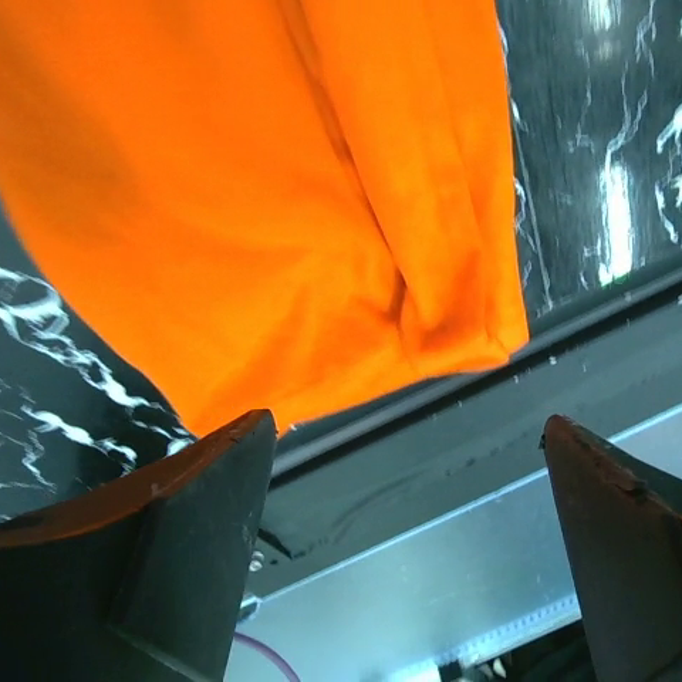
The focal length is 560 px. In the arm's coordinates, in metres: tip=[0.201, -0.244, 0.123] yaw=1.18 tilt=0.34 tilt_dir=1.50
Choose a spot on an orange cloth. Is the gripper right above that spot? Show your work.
Orange cloth: pixel (263, 191)
Where the gripper would land: (331, 224)
Error right in the picture ≈ -0.023 m
Error up in the picture ≈ 0.017 m
Picture right, in the arm's axes = (cos(yaw), sin(yaw)) = (cos(1.18), sin(1.18)) = (0.381, 0.925)
Picture up, in the arm's axes = (-sin(yaw), cos(yaw)) = (-0.925, 0.381)
Move = error right × picture right + error up × picture up = -0.023 × (0.381, 0.925) + 0.017 × (-0.925, 0.381) = (-0.024, -0.015) m
Goal = tip + move = (0.201, -0.244) + (-0.024, -0.015) = (0.177, -0.259) m
Length of the move = √((-0.024)² + (-0.015)²) = 0.028 m
Lined up (within 0.02 m)? 0.028 ≥ 0.02, so no
